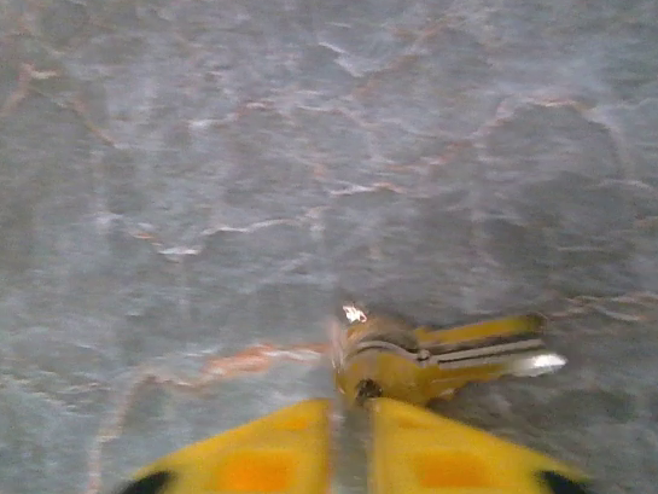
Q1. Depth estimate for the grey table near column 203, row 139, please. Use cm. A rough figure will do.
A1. About 11 cm.

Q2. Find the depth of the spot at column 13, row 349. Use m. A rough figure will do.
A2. About 0.14 m.

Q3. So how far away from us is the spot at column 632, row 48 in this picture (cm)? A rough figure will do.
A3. About 8 cm.

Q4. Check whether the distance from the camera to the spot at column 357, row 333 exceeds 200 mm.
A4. No.

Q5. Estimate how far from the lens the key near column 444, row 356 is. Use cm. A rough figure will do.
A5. About 9 cm.

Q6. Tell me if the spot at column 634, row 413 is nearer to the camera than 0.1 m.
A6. Yes.

